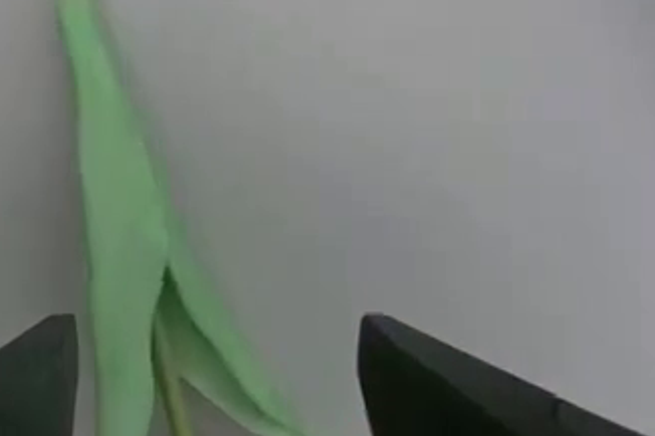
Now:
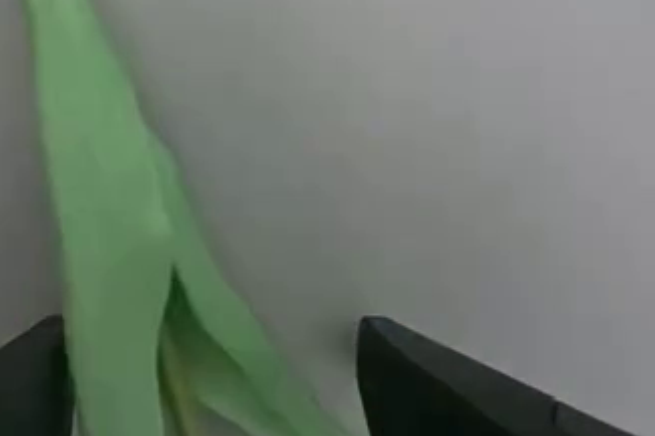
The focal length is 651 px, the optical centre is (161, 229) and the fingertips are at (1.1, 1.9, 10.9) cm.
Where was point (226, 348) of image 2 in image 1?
[208, 337]
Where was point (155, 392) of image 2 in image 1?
[149, 373]
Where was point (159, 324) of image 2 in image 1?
[153, 315]
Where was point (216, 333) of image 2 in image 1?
[201, 325]
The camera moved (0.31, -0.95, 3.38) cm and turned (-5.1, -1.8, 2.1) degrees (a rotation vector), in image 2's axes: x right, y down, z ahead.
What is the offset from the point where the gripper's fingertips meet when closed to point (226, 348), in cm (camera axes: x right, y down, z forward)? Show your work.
Match in image 1: (208, 337)
Lens distortion: small
Corrected for the turn = (208, 337) rotated by (5.1, 1.8, -2.1) degrees = (231, 276)
Shift in y = 276 - 348 = -72 px
Pixels from centre = 276 - 229 = 47 px
Depth = (focal length * move down - pixels from centre * move ahead) / shift = (651 * (-0.95) - 47 * 3.38) / (-72) = (-618.45 - 158.86) / (-72) = -777.31 / (-72) = 10.8 cm
Right of the camera = (x - centre x) * depth / focal length = (226 - 161) * 10.8 / 651 = 1.1 cm
Down from the camera = (y - centre y) * depth / focal length = (348 - 229) * 10.8 / 651 = 2.0 cm
From the fingertips = (right, down, depth) - fingertips = (1.1, 2.0, 10.8) - (1.1, 1.9, 10.9) = (0.0, 0.1, -0.1) cm
Between the fingers? yes
